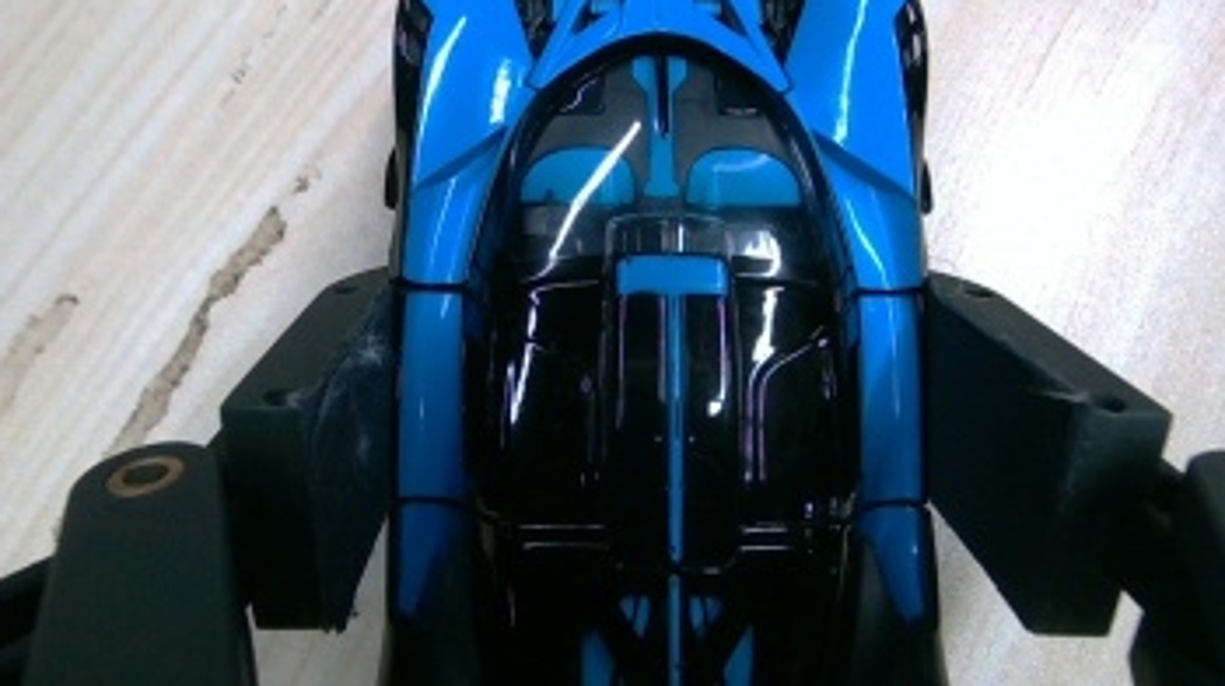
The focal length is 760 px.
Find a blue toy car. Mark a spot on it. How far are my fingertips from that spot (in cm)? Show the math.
Where the fingertips would meet: at (649, 316), depth ≈ 11.4 cm
Blue toy car: at (659, 183), depth ≈ 8.3 cm
Forward = object depth - fingertip depth = 8.3 - 11.4 = -3.1 cm
Right of the fingertips ≈ -0.1 cm
Down from the fingertips ≈ -1.6 cm
Total distance = √(forward² + right² + down²) = √((-3.1)² + (-0.1)² + (-1.6)²) = 3.5 cm
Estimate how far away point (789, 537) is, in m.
0.075
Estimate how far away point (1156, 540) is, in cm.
6.1
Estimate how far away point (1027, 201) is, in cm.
12.2
